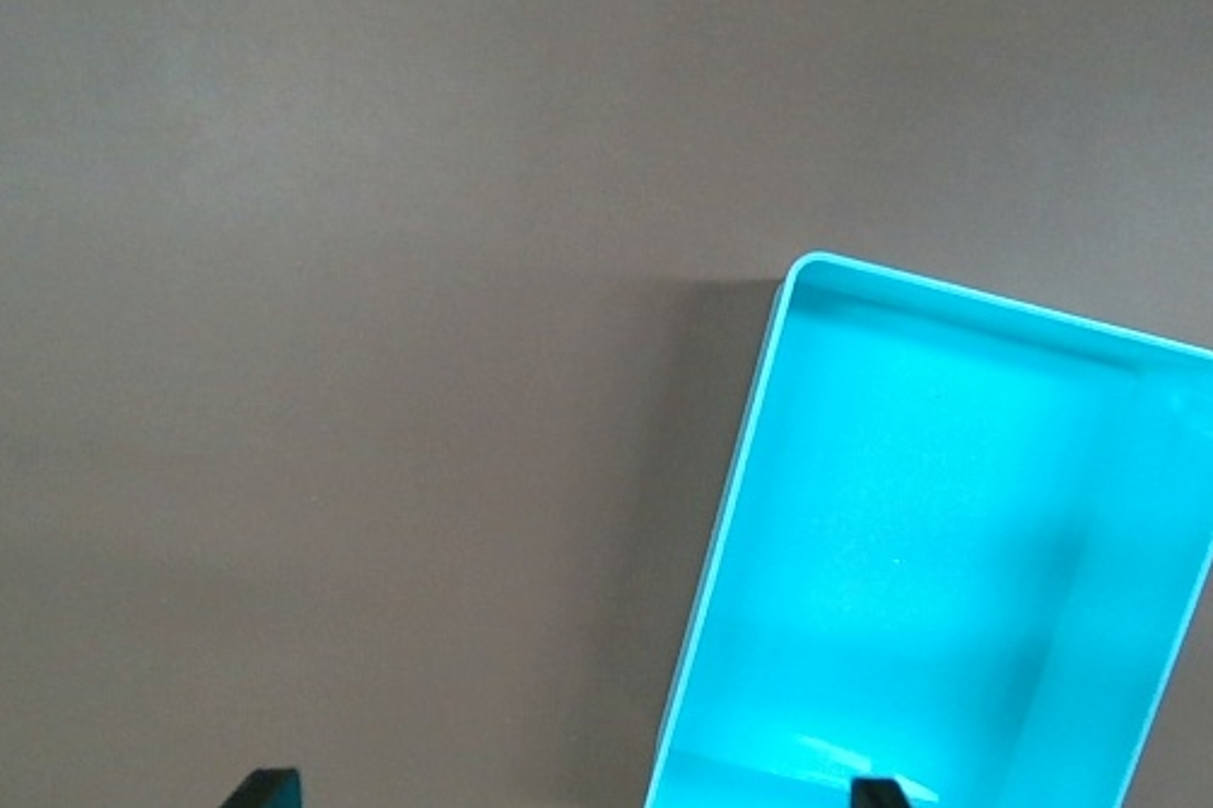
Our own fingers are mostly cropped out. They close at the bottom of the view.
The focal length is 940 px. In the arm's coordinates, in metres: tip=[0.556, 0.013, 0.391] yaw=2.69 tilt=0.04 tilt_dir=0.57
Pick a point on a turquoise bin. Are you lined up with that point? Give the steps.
Turquoise bin: at (980, 490)
Spot straight below the gripper: (633, 458)
Gap right in the image ≈ 0.207 m
Gap up in the image ≈ -0.023 m
Image right, in the arm's axes = (cos(yaw), sin(yaw)) = (cos(2.69), sin(2.69)) = (-0.900, 0.436)
Image up, in the arm's axes = (-sin(yaw), cos(yaw)) = (-0.436, -0.900)
Move = gap right * image right + gap up * image up = 0.207 * (-0.900, 0.436) + (-0.023) * (-0.436, -0.900) = (-0.176, 0.111) m
New position = tip + move = (0.556, 0.013) + (-0.176, 0.111) = (0.380, 0.124) m
Distance to move = sqrt((-0.176)^2 + 0.111^2) = 0.208 m
Lined up (within 0.02 m)? 0.208 >= 0.02, so no
